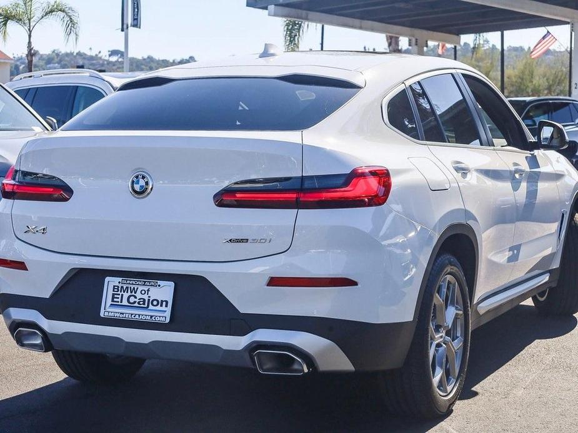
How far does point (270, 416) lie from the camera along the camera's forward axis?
4.50 metres

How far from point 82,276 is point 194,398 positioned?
1.14 meters

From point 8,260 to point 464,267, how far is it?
7.23ft

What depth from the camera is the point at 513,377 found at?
5230 millimetres

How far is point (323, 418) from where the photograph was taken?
14.7 ft

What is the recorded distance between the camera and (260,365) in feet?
12.4

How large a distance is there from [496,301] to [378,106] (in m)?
1.52

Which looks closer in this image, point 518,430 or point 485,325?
point 518,430

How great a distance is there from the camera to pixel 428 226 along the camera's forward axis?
410 centimetres

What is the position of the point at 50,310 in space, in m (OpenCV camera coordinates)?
(-1.01, 0.40, 4.00)

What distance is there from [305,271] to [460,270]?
44.3 inches

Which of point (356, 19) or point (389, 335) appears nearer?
point (389, 335)

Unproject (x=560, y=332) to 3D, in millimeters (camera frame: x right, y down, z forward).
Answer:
(1827, 785, 6398)

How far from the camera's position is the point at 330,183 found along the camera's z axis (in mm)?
3703

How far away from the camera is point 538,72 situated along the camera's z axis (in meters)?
47.2

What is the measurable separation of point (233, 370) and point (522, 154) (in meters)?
2.16

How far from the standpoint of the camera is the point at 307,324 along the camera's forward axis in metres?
3.69

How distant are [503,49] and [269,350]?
142 ft

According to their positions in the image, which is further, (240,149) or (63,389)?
(63,389)

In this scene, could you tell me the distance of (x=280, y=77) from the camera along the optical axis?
443 centimetres

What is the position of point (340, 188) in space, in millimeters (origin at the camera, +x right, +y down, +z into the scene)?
(202, -111, 3707)

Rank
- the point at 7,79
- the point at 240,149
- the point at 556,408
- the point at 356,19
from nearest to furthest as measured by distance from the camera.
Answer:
the point at 240,149
the point at 556,408
the point at 356,19
the point at 7,79

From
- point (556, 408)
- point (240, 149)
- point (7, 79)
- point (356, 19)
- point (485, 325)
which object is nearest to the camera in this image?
point (240, 149)
